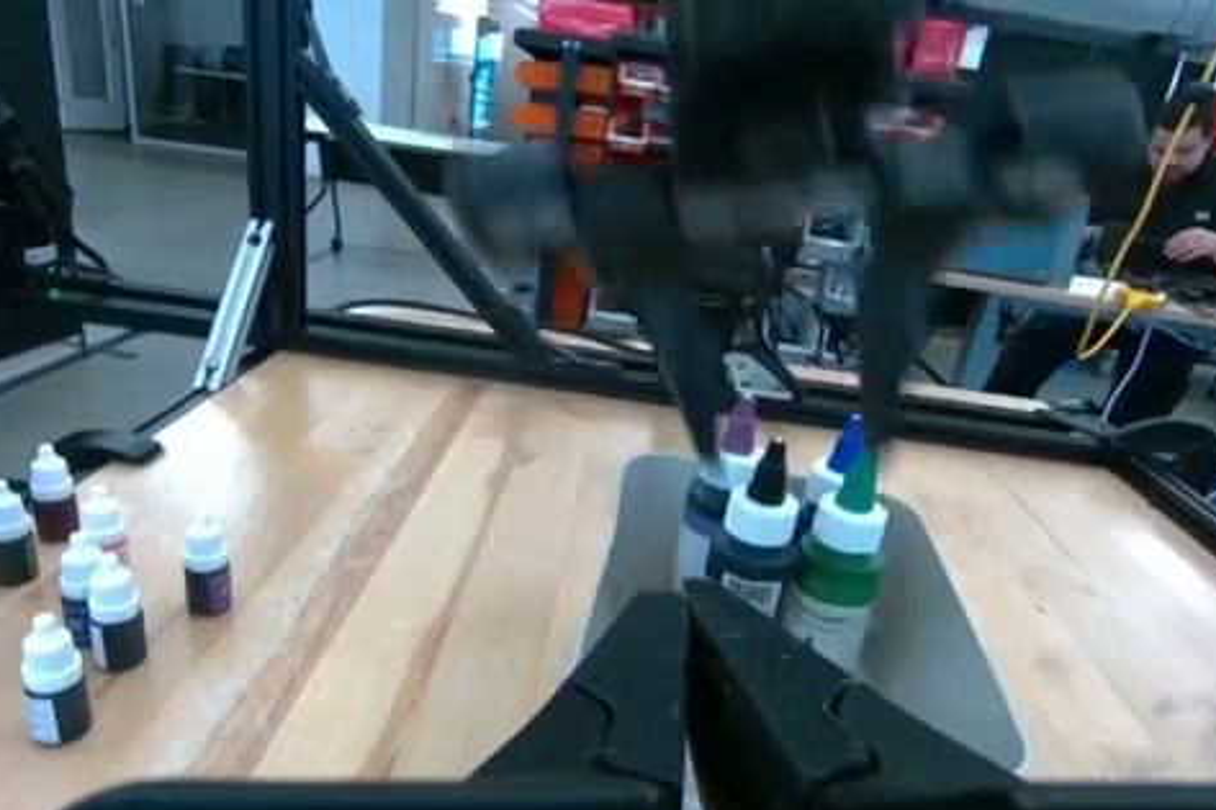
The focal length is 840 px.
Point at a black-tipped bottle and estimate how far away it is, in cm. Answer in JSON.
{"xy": [754, 551], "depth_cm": 32.8}
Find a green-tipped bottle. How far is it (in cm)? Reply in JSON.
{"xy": [834, 592], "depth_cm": 33.5}
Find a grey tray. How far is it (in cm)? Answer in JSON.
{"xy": [924, 664], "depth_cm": 32.5}
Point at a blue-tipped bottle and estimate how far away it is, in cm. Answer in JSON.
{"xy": [829, 474], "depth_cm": 36.0}
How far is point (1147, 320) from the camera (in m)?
2.14
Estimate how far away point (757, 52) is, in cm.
21.9
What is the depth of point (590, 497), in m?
0.53
